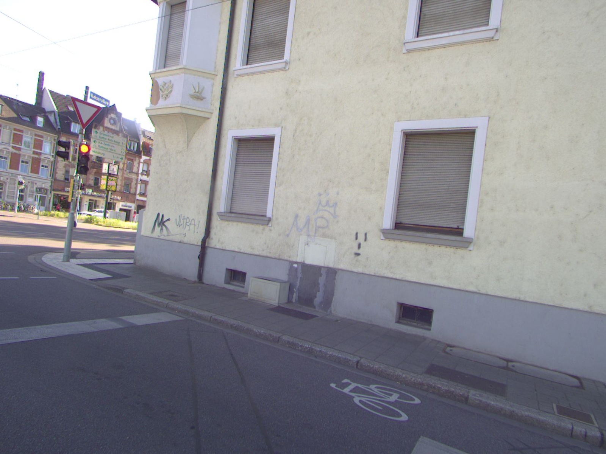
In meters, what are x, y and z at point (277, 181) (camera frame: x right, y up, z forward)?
(-0.57, 0.96, 8.13)

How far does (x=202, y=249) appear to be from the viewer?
8.80 metres

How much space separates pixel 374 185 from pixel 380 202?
0.32 m

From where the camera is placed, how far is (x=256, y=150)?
8.67 m

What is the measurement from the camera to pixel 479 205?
614 cm

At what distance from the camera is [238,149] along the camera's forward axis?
8.96m

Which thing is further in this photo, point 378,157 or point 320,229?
point 320,229

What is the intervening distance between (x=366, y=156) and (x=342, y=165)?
1.65 feet

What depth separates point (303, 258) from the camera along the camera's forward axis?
7.68 m

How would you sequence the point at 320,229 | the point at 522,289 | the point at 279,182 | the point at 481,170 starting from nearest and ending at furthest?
the point at 522,289 < the point at 481,170 < the point at 320,229 < the point at 279,182

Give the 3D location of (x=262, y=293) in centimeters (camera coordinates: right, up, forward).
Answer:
(-83, -129, 752)

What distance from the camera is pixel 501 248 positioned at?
593 centimetres

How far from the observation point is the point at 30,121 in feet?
170

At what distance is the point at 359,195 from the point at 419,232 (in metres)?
1.28

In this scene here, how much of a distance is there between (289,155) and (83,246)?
1129 cm

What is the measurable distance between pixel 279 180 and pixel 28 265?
6.51 meters

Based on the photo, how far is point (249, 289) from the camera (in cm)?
791

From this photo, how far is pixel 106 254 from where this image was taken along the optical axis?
12689mm

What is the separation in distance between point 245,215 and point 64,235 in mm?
14640

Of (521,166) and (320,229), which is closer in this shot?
(521,166)

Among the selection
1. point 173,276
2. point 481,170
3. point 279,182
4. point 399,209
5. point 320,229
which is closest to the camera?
point 481,170

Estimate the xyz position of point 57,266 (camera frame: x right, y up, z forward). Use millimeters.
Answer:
(-6235, -961, 9294)
